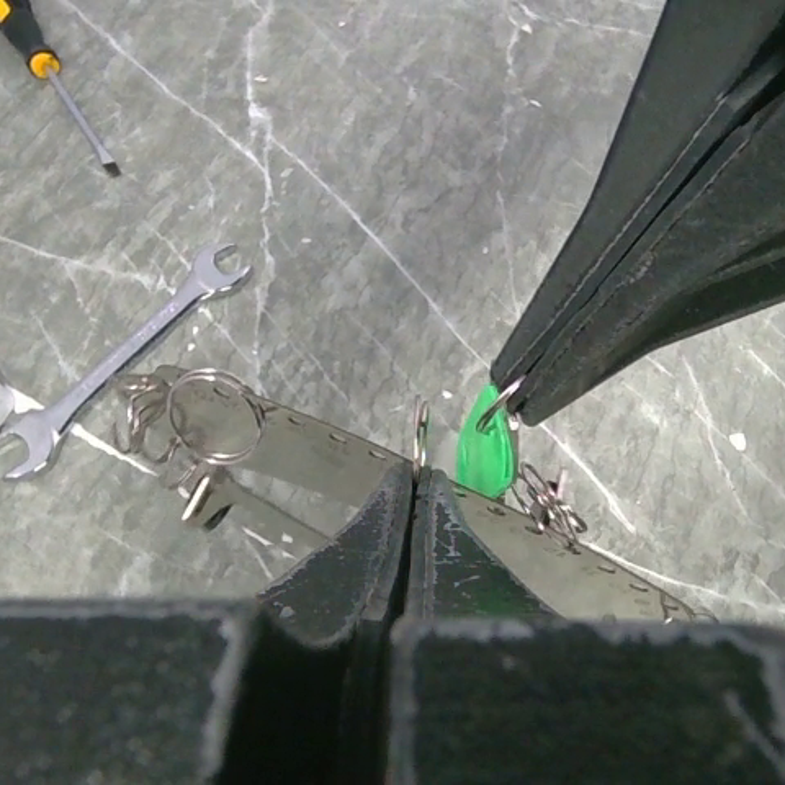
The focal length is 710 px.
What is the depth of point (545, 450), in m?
0.38
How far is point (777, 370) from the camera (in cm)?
40.5
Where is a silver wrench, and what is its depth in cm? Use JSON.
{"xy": [40, 426], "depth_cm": 36.2}
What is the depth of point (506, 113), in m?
0.48
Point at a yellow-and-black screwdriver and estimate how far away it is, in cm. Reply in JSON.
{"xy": [25, 41], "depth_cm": 46.1}
